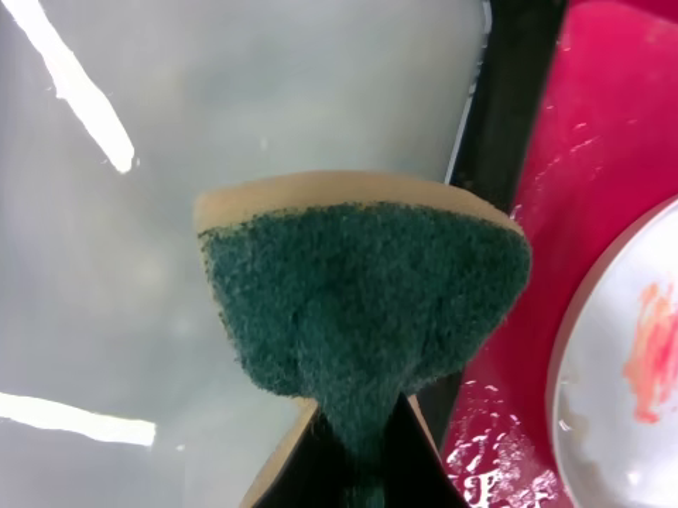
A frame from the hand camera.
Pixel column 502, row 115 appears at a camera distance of 0.15 metres.
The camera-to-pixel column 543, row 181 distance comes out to 0.18 metres.
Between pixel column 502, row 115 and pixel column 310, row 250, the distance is 0.11 metres.
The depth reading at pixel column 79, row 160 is 0.16 metres.
